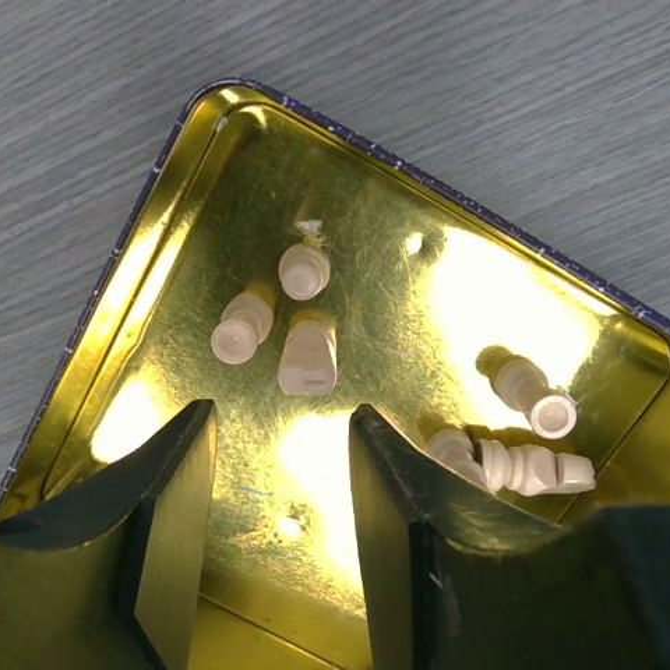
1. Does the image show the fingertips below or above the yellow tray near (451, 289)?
below
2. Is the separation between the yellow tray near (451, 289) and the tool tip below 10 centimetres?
yes
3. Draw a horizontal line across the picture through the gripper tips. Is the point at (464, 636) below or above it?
below
